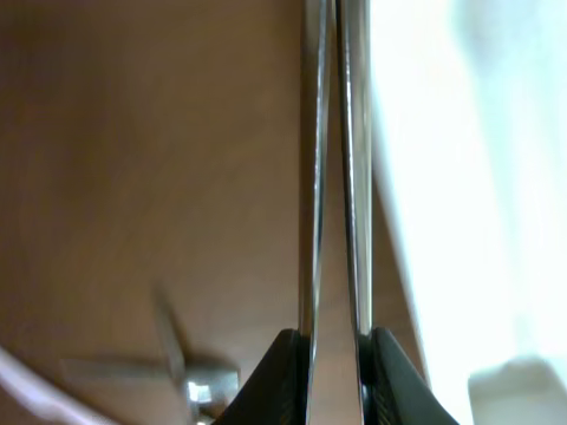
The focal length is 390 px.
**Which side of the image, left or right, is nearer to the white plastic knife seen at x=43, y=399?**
left

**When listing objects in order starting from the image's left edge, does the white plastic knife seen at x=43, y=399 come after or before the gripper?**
before

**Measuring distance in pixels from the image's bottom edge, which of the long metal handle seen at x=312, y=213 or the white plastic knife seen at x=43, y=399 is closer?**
the white plastic knife

